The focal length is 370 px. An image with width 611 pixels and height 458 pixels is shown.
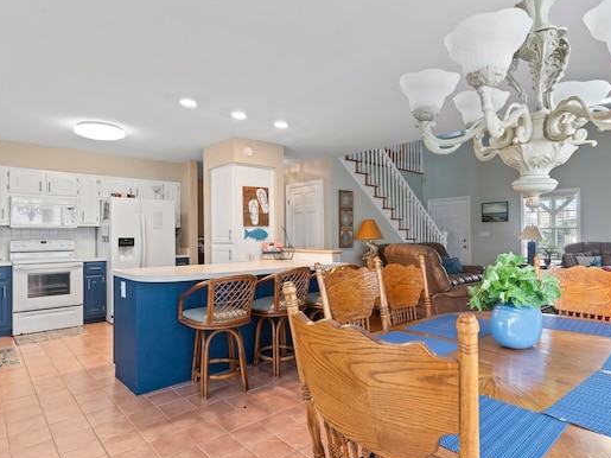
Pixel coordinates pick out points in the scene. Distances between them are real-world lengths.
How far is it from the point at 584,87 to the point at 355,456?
2023 mm

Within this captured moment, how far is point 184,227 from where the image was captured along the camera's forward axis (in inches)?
238

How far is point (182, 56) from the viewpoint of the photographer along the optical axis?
8.42 ft

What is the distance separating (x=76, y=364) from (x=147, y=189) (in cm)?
308

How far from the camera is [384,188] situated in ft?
22.7

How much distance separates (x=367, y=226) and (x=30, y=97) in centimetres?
465

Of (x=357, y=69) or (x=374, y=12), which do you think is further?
(x=357, y=69)

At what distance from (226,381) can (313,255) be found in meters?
1.87

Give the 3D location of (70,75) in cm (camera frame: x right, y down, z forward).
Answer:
(-183, -119, 278)

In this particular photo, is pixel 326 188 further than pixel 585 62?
Yes

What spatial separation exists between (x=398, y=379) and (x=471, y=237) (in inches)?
325

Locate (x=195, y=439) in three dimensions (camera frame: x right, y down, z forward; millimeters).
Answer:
(-648, 1231, 2121)

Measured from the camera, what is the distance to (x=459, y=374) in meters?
0.58

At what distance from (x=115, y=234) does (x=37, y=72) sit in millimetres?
2562

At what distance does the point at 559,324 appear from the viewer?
73.7 inches

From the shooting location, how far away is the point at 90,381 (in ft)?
9.76

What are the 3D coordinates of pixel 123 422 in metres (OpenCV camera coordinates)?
(-1.17, 1.24, 2.30)

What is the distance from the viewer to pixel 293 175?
648 cm

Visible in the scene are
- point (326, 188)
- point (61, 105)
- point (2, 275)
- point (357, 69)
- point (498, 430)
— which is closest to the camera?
point (498, 430)

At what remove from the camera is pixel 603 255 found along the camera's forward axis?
5.96 metres

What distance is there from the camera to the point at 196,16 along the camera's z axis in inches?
83.4

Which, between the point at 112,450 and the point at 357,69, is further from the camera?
the point at 357,69

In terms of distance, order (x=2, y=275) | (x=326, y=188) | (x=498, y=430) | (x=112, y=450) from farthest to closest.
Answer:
(x=326, y=188) → (x=2, y=275) → (x=112, y=450) → (x=498, y=430)
